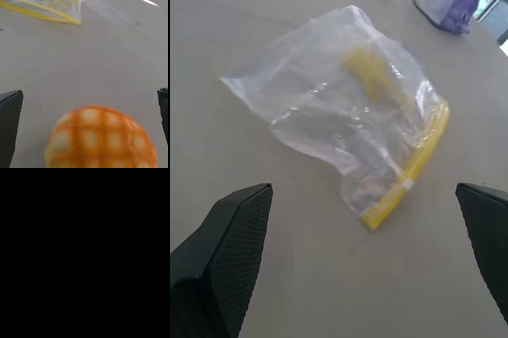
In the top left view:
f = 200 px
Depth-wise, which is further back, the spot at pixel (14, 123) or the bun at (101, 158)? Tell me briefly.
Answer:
Farther: the bun at (101, 158)
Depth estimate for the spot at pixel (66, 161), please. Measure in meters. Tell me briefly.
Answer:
Close to 0.141 meters.
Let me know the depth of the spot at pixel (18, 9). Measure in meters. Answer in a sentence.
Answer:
It's 0.311 meters away.
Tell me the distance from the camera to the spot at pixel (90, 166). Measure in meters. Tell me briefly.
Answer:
Approximately 0.138 meters.
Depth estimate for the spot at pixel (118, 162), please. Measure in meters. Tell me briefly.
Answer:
Depth: 0.143 meters.
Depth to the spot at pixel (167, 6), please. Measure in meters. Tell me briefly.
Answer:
Approximately 0.526 meters.
